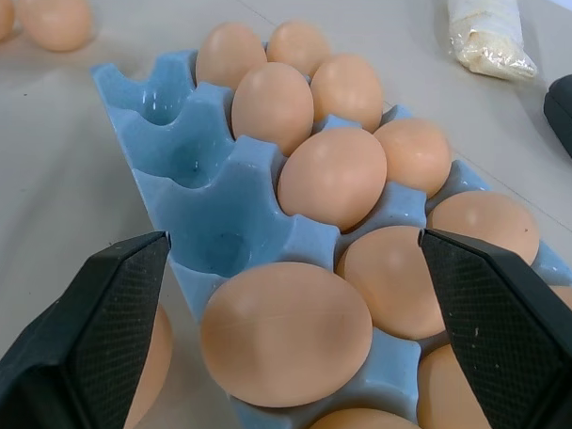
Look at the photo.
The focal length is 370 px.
Along the camera's viewing axis, the egg at column 287, row 332 is 3.8 inches out.
The camera is separated from the surface at column 295, row 377 by 3.7 inches.
The extra depth of the surface at column 58, row 9 over the surface at column 258, row 84 is 1.8 inches.
In the real scene, the egg at column 287, row 332 and the surface at column 295, row 377 are separated by 0.5 inches, point to point.
The distance separating the surface at column 23, row 99 and the surface at column 58, row 9 is roughly 2.3 inches.
The direct distance between the surface at column 510, row 18 and the surface at column 321, row 298 works out to 13.3 inches.
The surface at column 321, row 298 is at a depth of 4.0 inches.
Seen from the camera, the surface at column 395, row 281 lies at a depth of 4.7 inches.
